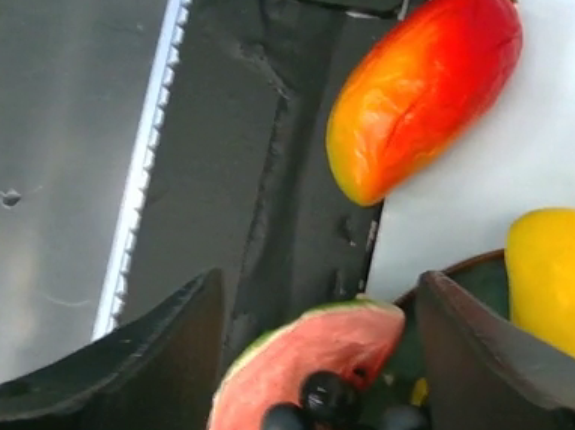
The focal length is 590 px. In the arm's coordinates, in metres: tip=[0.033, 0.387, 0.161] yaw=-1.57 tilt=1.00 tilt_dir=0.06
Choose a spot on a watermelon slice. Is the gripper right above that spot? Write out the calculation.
Watermelon slice: pixel (349, 339)
Where the gripper would land: (347, 280)
Error right in the image: about 0.004 m
Error up in the image: about -0.022 m
Image right, in the arm's axes = (cos(yaw), sin(yaw)) = (cos(-1.57), sin(-1.57)) = (0.001, -1.000)
Image up, in the arm's axes = (-sin(yaw), cos(yaw)) = (1.000, 0.001)
Move = error right * image right + error up * image up = 0.004 * (0.001, -1.000) + (-0.022) * (1.000, 0.001) = (-0.022, -0.004) m
New position = tip + move = (0.033, 0.387) + (-0.022, -0.004) = (0.011, 0.383) m
Distance to move = sqrt((-0.022)^2 + (-0.004)^2) = 0.022 m
Lined up (within 0.02 m)? 0.022 >= 0.02, so no
